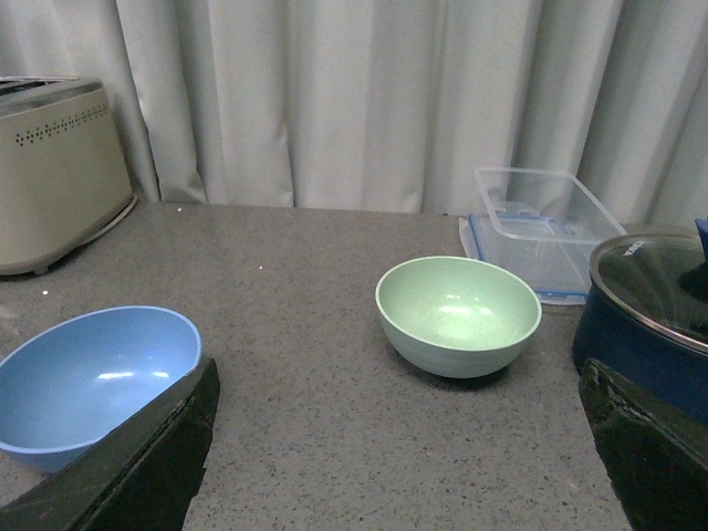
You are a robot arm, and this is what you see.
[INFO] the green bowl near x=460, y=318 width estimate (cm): 13
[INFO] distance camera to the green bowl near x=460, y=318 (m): 0.42
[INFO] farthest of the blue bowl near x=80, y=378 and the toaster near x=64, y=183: toaster
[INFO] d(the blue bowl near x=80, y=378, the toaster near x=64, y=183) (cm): 30
